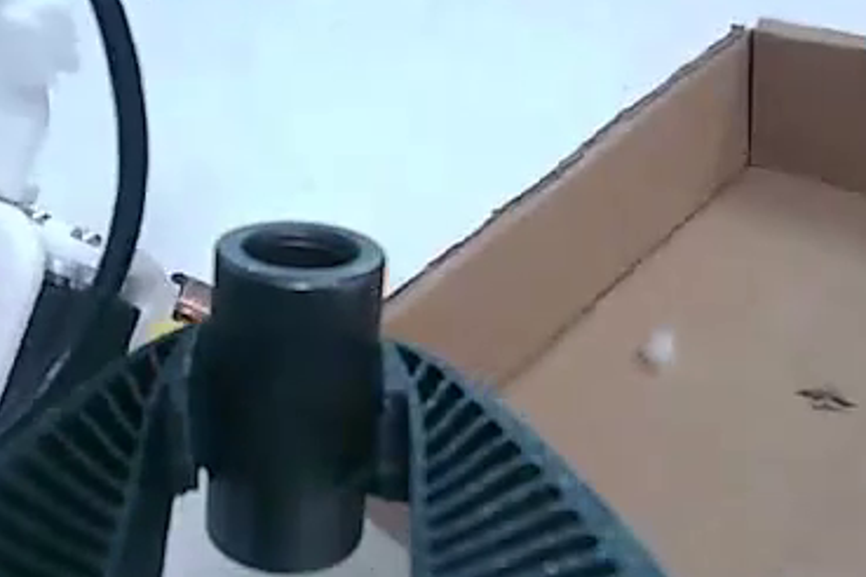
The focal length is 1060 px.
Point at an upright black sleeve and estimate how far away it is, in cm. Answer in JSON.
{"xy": [296, 310], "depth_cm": 10.7}
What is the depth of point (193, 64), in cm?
43.2
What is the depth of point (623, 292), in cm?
24.9
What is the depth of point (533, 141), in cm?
31.8
